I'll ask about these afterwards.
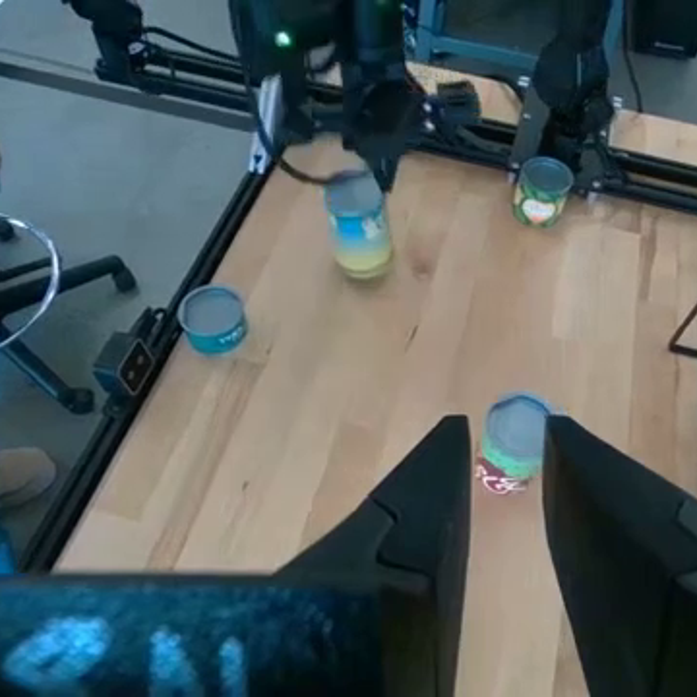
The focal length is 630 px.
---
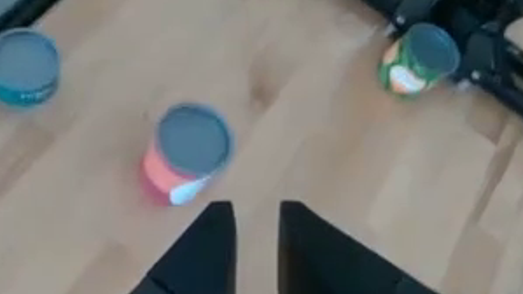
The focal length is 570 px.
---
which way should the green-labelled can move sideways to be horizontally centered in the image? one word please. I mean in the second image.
Left.
